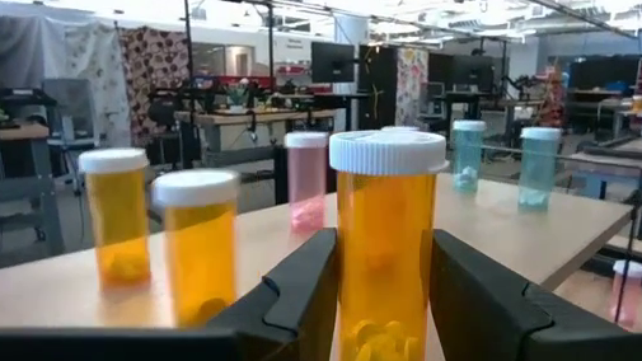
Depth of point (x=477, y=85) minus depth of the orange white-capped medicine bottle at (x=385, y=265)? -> ~16 ft
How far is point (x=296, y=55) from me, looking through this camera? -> ~16 ft
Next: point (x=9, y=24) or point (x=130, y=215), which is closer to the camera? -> point (x=130, y=215)
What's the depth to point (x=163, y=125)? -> ~12 ft
